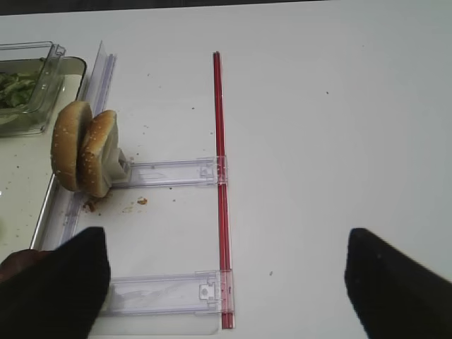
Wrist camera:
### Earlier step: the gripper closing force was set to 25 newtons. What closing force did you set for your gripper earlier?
I set the gripper closing force to 25 newtons.

### How long is a straight line from the fingertips to the red strip located at (220, 177)? (Unit: cm)
28.4cm in a straight line.

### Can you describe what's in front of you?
I see a pale work surface with a bread bun standing on its edge on the left and a few crumbs beside it. Clear plastic pieces and a long thin strip are laid out on the surface, and a clear-sided container of green food sits in the upper left corner. The right side of the surface is mostly empty.

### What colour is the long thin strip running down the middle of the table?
The long thin strip is red.

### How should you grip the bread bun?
Gently, without squashing it.

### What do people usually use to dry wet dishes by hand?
A tea towel.

